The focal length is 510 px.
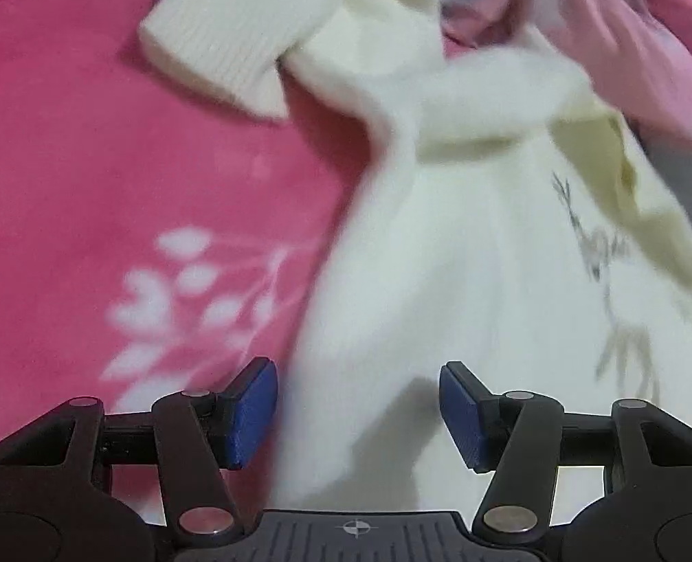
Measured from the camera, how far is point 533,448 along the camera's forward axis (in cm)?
8.3

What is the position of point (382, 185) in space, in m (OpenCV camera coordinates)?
(0.016, -0.041, 0.221)

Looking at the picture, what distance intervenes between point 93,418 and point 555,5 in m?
0.43

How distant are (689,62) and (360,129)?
35.2cm

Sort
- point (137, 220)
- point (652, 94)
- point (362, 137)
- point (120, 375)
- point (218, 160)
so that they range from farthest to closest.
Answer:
1. point (652, 94)
2. point (362, 137)
3. point (218, 160)
4. point (137, 220)
5. point (120, 375)

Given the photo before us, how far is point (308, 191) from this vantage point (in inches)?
8.75

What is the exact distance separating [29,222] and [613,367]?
0.33 metres

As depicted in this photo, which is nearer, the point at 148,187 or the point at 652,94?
the point at 148,187

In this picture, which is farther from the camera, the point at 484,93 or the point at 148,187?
the point at 484,93

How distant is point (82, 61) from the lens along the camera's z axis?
0.17 meters

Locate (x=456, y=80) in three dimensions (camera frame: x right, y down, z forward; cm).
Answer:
(5.7, -10.4, 25.0)

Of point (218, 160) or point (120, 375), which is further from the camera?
point (218, 160)

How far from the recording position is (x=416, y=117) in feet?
0.77

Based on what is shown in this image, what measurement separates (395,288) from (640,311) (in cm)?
27.0

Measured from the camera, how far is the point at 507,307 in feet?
0.84

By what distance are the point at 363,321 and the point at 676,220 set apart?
0.37 meters

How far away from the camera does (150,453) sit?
0.10 metres

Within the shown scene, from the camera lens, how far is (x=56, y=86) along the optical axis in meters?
0.16

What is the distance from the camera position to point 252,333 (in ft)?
0.57

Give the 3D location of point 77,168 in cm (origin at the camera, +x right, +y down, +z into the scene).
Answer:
(-9.3, -3.8, 15.8)

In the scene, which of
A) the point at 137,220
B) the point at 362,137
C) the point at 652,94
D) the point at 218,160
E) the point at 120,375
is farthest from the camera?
the point at 652,94

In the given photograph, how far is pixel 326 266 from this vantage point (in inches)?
8.02

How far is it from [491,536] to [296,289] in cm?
14.3
